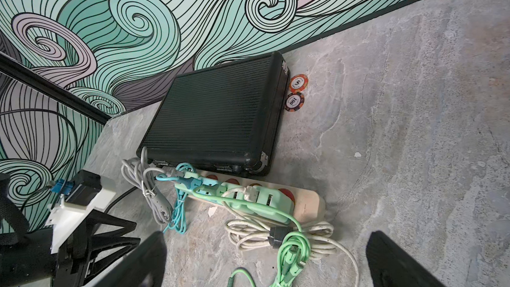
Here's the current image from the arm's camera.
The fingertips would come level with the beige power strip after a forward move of 0.128 m.
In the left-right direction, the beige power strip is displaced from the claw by 0.057 m right.
